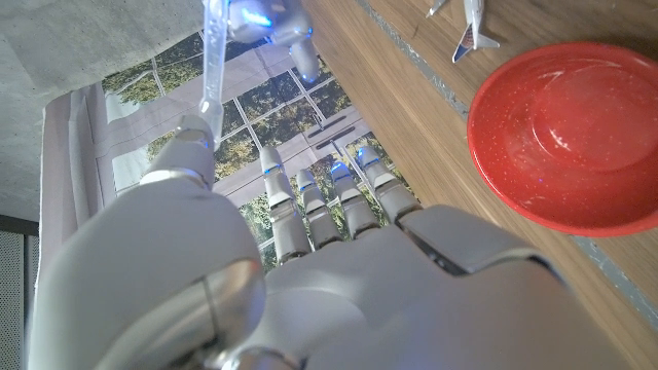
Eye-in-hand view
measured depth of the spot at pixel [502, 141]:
0.274 meters.
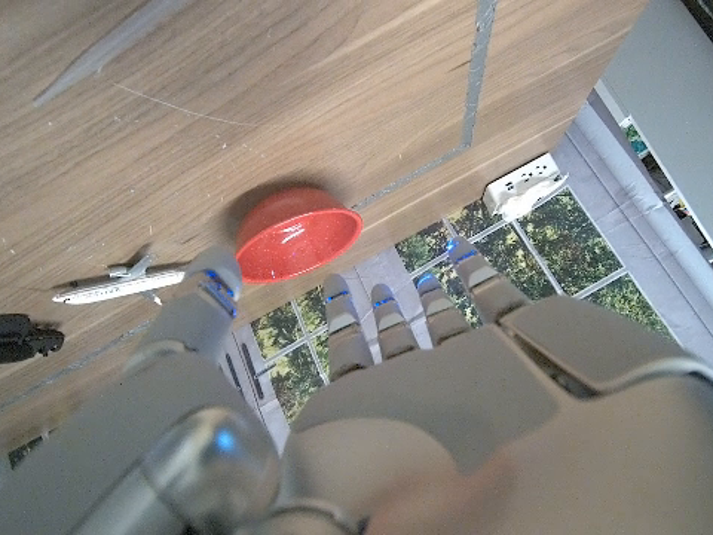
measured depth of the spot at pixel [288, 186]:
0.385 meters.
